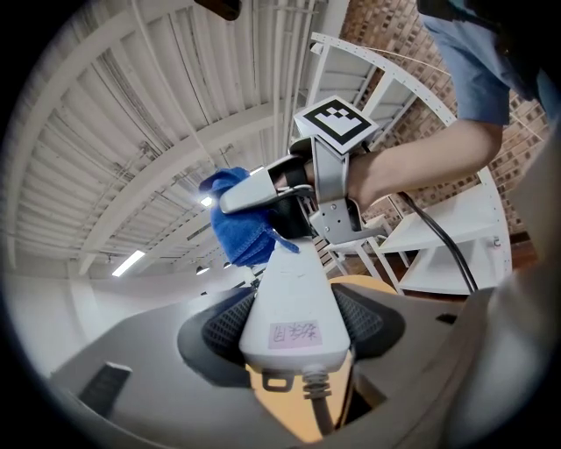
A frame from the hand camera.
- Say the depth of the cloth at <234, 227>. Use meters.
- 0.140 m
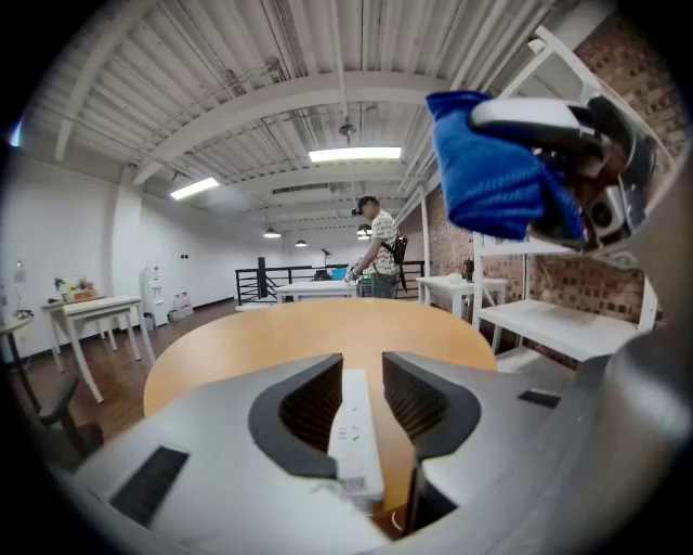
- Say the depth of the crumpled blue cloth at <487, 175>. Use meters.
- 0.075 m
